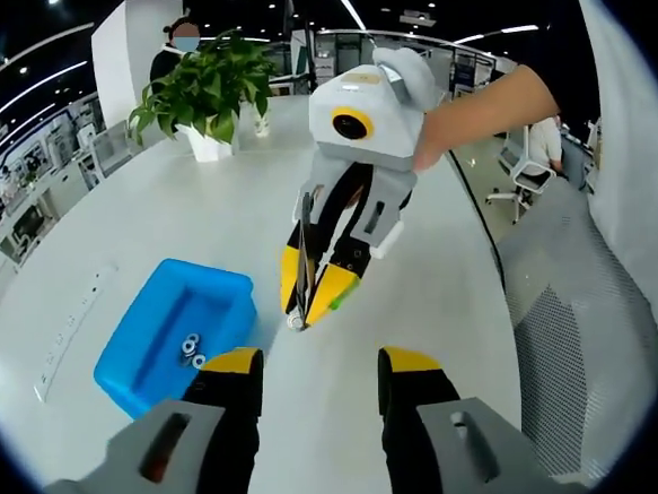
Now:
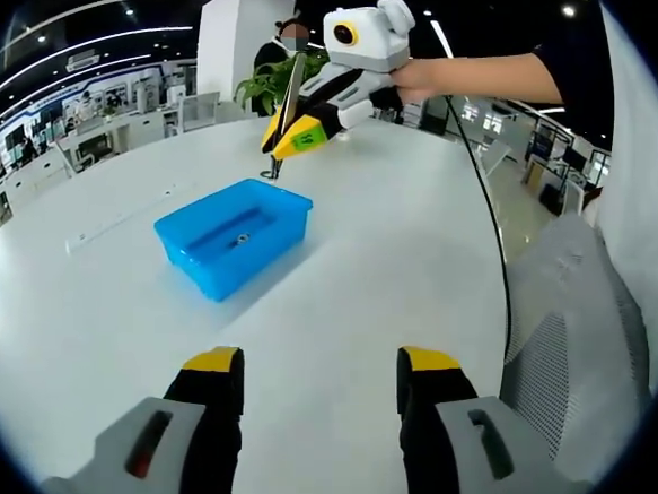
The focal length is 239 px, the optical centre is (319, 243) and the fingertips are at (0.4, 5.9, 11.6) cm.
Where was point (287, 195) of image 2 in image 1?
[220, 273]
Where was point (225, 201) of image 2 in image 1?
[154, 298]
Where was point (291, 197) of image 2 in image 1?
[226, 275]
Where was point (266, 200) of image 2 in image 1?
[198, 282]
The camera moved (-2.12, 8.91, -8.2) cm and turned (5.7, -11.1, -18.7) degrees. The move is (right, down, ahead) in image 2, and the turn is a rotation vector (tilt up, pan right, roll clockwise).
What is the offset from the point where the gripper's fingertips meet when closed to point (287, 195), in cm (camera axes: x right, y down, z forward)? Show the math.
Match in image 1: (220, 273)
Lens distortion: small
Without the rotation = (220, 273) rotated by (-5.7, 11.1, 18.7) degrees = (262, 270)
Disparity in y = 270 - 195 = 75 px
Pixels from centre = 270 - 243 = 27 px
Depth = (focal length · move down - pixels from centre · move ahead) / disparity = (239 · 8.91 - 27 · (-8.2)) / 75 = (2129.49 - (-221.4)) / 75 = 2350.89 / 75 = 31.3 cm
Right of the camera = (x - centre x) · depth / focal length = (287 - 319) · 31.3 / 239 = -4.2 cm
Down from the camera = (y - centre y) · depth / focal length = (195 - 243) · 31.3 / 239 = -6.3 cm
From the fingertips = (right, down, depth) - fingertips = (-4.2, -6.3, 31.3) - (0.4, 5.9, 11.6) = (-4.6, -12.2, 19.7) cm
If I closed now, would that point be between the fingertips? no
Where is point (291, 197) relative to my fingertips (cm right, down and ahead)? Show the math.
Match in image 1: (226, 275)
Lens distortion: small
Without the rotation = (226, 275) rotated by (-5.7, 11.1, 18.7) degrees = (266, 274)
Disparity in y = 274 - 197 = 77 px
Pixels from centre = 274 - 243 = 31 px
Depth = (focal length · move down - pixels from centre · move ahead) / disparity = (239 · 8.91 - 31 · (-8.2)) / 77 = (2129.49 - (-254.2)) / 77 = 2383.69 / 77 = 31.0 cm
Right of the camera = (x - centre x) · depth / focal length = (291 - 319) · 31.0 / 239 = -3.6 cm
Down from the camera = (y - centre y) · depth / focal length = (197 - 243) · 31.0 / 239 = -6.0 cm
From the fingertips = (right, down, depth) - fingertips = (-3.6, -6.0, 31.0) - (0.4, 5.9, 11.6) = (-4.0, -11.9, 19.4) cm
If I closed now, would that point be between the fingertips? no
